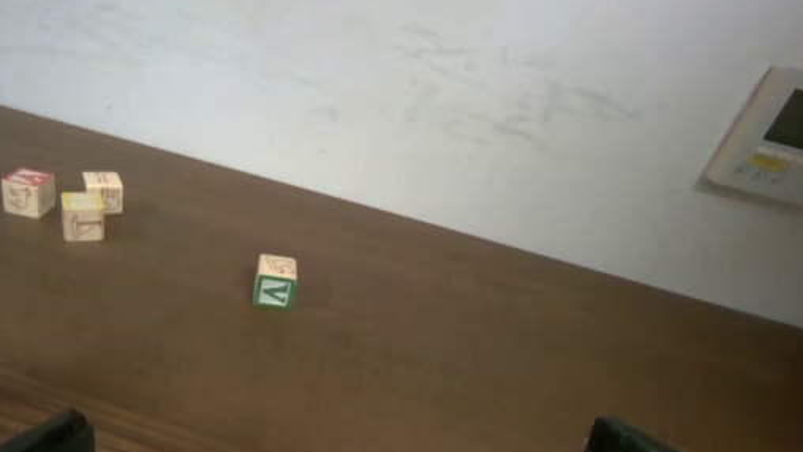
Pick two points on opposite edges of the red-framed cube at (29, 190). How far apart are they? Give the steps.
Physical size ≈ 4.1 cm
Edge pixels: (29, 169), (29, 217)
Size in the image = 217 − 169 = 48 px
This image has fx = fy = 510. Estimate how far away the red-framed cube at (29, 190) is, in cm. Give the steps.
Depth = focal length × physical size ÷ size in the image = 510 × 4.1 ÷ 48 = 43.6 cm
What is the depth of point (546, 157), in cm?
56.6
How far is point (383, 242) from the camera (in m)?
0.555
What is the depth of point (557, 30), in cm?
50.6
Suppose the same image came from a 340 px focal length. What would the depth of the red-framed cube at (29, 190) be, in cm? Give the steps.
Depth = focal length × physical size ÷ size in the image = 340 × 4.1 ÷ 48 = 29.0 cm
